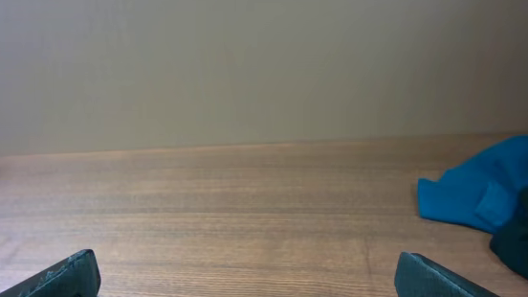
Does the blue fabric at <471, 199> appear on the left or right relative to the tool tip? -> right
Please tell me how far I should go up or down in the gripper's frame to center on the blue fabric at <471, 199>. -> down 145 millimeters
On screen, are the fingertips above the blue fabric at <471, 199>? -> no
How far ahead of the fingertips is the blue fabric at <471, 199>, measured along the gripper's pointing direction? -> 260 millimeters
